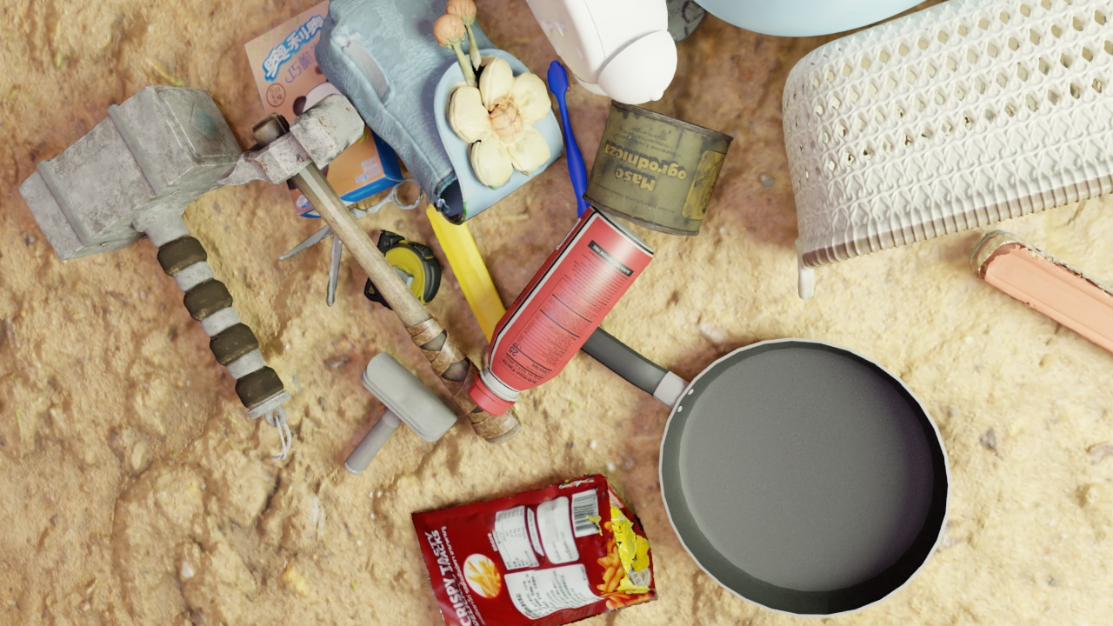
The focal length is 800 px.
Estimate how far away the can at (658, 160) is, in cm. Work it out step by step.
Edges: (596, 153), (713, 189)
Actual size across the view ≈ 8.8 cm
Apparent size = √((713 - 596)² + (189 - 153)²) = 122 px
Distance = focal length × actual size / apparent size = 800 × 8.8 / 122 = 57.7 cm
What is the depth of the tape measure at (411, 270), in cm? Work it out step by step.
Edges: (409, 240), (389, 308)
Actual size across the view ≈ 6.0 cm
Apparent size = √((409 - 389)² + (308 - 240)²) = 71 px
Distance = focal length × actual size / apparent size = 800 × 6.0 / 71 = 67.6 cm
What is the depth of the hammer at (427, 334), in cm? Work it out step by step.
Edges: (240, 156), (517, 429)
Actual size across the view ≈ 30.7 cm
Apparent size = √((517 - 240)² + (429 - 156)²) = 389 px
Distance = focal length × actual size / apparent size = 800 × 30.7 / 389 = 63.1 cm
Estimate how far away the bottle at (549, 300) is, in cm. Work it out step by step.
Edges: (623, 228), (482, 409)
Actual size across the view ≈ 17.6 cm
Apparent size = √((623 - 482)² + (409 - 228)²) = 229 px
Distance = focal length × actual size / apparent size = 800 × 17.6 / 229 = 61.5 cm
